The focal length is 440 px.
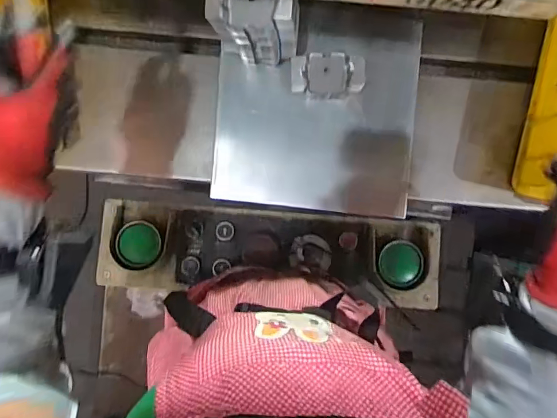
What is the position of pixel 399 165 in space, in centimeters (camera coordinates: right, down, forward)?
(16.5, -5.9, 59.5)

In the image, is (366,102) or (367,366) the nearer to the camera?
(367,366)

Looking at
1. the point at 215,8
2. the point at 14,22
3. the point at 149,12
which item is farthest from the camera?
the point at 149,12

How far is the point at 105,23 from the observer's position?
0.57 meters

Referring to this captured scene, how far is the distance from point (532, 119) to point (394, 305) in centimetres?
33.6

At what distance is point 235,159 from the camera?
598 mm

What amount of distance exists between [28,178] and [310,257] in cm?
46.2

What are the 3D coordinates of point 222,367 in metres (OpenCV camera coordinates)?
(-0.039, 0.110, 0.304)

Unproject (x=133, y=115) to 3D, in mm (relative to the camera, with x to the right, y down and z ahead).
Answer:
(-197, -128, 595)

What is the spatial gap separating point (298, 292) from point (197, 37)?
37.6 centimetres

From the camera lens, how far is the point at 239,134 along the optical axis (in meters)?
0.59

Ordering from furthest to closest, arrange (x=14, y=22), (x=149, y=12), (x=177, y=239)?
1. (x=177, y=239)
2. (x=149, y=12)
3. (x=14, y=22)

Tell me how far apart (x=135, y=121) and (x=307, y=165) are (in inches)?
9.52

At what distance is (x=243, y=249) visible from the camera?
0.72 meters

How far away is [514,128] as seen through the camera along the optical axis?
591mm

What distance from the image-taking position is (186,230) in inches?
28.24

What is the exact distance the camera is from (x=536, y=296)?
0.38m

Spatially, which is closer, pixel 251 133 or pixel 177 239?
pixel 251 133

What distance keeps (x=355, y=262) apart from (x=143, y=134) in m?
0.39

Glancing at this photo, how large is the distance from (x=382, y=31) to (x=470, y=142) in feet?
0.63

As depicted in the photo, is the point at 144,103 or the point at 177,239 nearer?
the point at 144,103

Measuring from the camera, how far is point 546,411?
1.259ft

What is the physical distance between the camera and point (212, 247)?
0.73 metres
